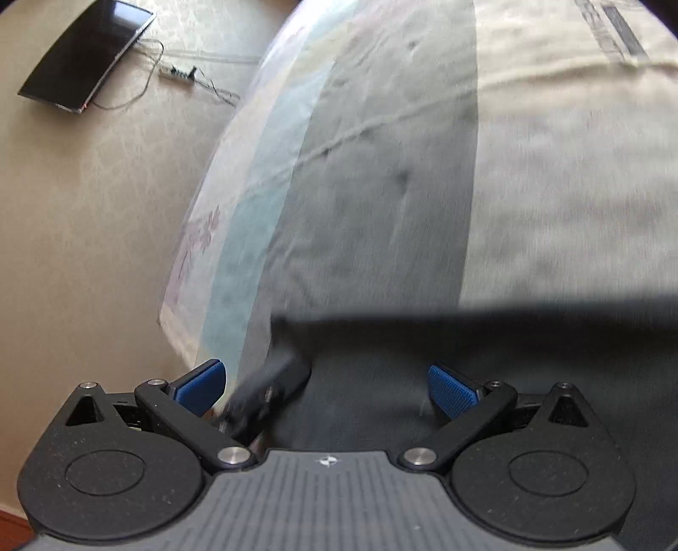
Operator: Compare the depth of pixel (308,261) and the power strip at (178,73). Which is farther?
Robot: Farther: the power strip at (178,73)
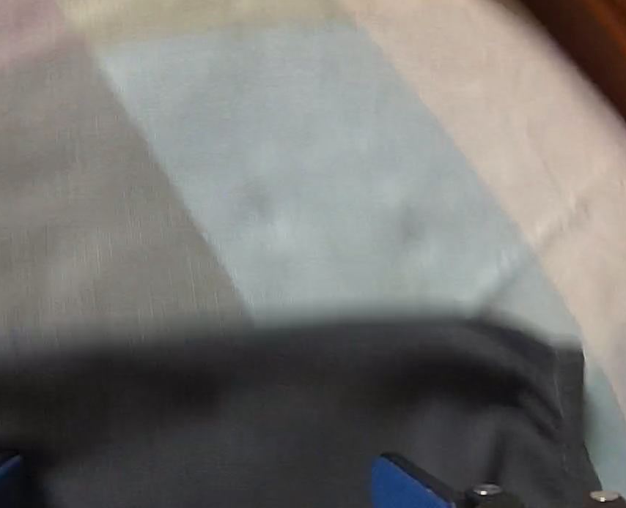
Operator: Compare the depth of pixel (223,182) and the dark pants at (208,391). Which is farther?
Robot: Farther: pixel (223,182)
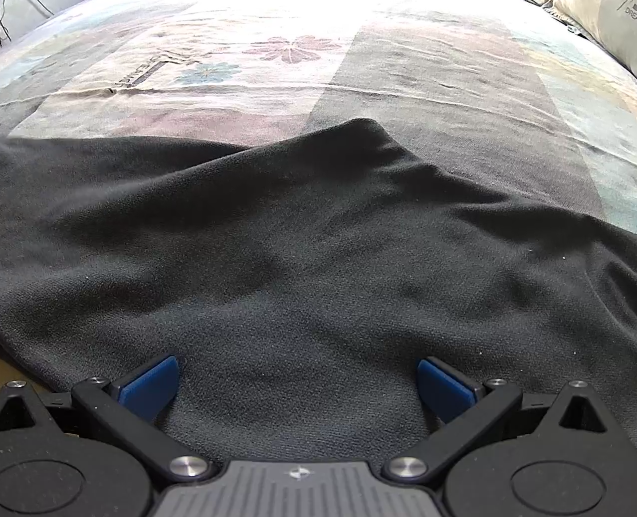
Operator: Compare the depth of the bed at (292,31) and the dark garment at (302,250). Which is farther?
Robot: Farther: the bed
